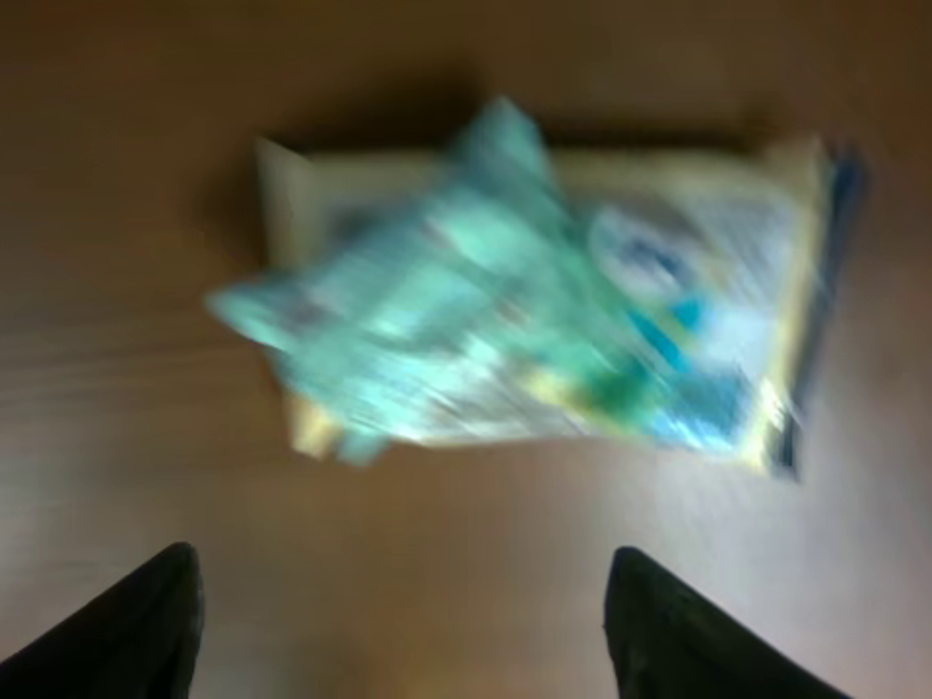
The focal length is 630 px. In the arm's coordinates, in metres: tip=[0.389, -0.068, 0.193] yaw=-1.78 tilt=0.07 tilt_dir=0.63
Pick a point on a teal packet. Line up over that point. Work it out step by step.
Teal packet: at (435, 292)
Going straight down, the gripper lands at: (423, 300)
Gap right in the picture ≈ 0.004 m
Gap up in the picture ≈ 0.003 m
Picture right, in the arm's axes = (cos(yaw), sin(yaw)) = (cos(-1.78), sin(-1.78)) = (-0.208, -0.978)
Picture up, in the arm's axes = (-sin(yaw), cos(yaw)) = (0.978, -0.208)
Move = gap right × picture right + gap up × picture up = 0.004 × (-0.208, -0.978) + 0.003 × (0.978, -0.208) = (0.002, -0.005) m
Target = tip + move = (0.389, -0.068) + (0.002, -0.005) = (0.391, -0.073) m
Length of the move = √(0.002² + (-0.005)²) = 0.005 m
Lined up before moving (within 0.02 m)? 0.005 < 0.02, so yes
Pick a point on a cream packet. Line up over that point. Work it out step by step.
Cream packet: at (717, 332)
Going straight down, the gripper lands at: (423, 300)
Gap right in the picture ≈ 0.116 m
Gap up in the picture ≈ -0.018 m
Picture right, in the arm's axes = (cos(yaw), sin(yaw)) = (cos(-1.78), sin(-1.78)) = (-0.208, -0.978)
Picture up, in the arm's axes = (-sin(yaw), cos(yaw)) = (0.978, -0.208)
Move = gap right × picture right + gap up × picture up = 0.116 × (-0.208, -0.978) + (-0.018) × (0.978, -0.208) = (-0.042, -0.110) m
Target = tip + move = (0.389, -0.068) + (-0.042, -0.110) = (0.347, -0.178) m
Length of the move = √((-0.042)² + (-0.110)²) = 0.118 m
Lined up before moving (within 0.02 m)? 0.118 ≥ 0.02, so no
